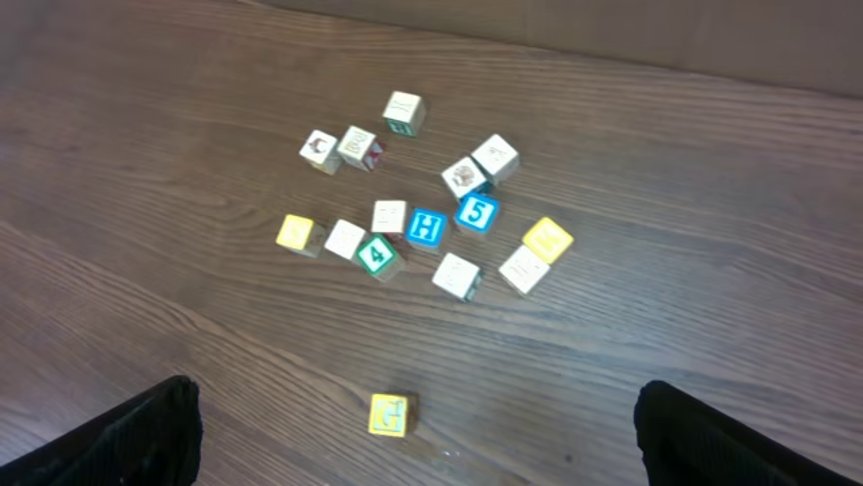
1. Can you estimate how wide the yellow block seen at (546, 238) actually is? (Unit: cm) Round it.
approx. 3 cm
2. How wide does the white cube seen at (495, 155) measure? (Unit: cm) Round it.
approx. 3 cm
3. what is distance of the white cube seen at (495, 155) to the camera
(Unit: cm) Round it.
approx. 39 cm
